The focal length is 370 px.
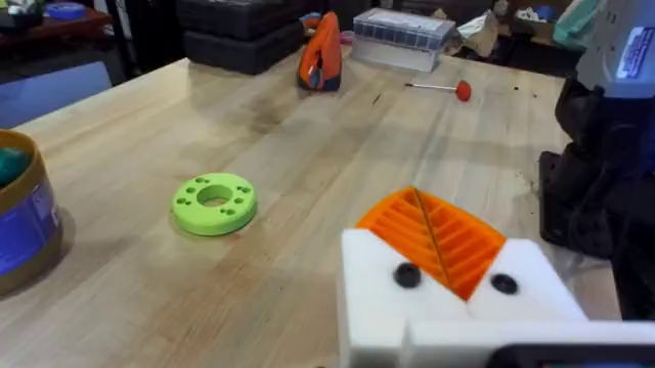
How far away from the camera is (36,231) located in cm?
31.2

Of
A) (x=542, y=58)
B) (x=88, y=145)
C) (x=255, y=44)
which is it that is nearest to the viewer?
(x=88, y=145)

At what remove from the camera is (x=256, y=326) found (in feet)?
1.011

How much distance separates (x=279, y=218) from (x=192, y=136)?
0.217 m

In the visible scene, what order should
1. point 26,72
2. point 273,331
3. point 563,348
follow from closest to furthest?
point 563,348, point 273,331, point 26,72

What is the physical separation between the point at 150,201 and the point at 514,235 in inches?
16.11

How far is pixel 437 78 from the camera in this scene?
0.786 meters

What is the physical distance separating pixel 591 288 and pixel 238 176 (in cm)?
39.9

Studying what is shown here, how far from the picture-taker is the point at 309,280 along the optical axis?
13.72 inches

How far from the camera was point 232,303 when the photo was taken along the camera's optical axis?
0.325m

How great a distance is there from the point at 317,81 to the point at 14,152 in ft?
1.520

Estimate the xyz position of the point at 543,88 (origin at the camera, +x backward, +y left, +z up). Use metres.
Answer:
(-0.775, -0.456, 0.207)

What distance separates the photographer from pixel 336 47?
0.679 m

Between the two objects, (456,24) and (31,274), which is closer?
(31,274)

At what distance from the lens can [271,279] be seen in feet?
1.138

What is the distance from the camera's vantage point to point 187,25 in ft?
2.394

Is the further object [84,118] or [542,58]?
[542,58]

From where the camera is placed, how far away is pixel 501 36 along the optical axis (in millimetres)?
1628

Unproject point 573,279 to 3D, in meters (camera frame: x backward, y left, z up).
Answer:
(-0.370, -0.247, -0.091)

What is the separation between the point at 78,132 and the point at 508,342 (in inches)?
23.83

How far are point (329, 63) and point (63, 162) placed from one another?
0.427m

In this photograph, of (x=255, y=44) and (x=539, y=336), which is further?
(x=255, y=44)

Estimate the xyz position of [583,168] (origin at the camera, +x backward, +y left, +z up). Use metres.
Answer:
(-0.410, -0.285, 0.022)
